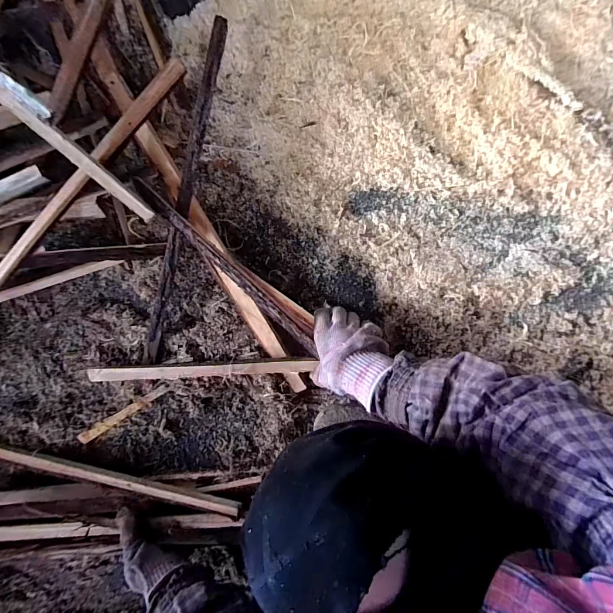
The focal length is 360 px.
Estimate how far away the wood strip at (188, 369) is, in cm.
49.8
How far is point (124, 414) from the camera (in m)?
0.534
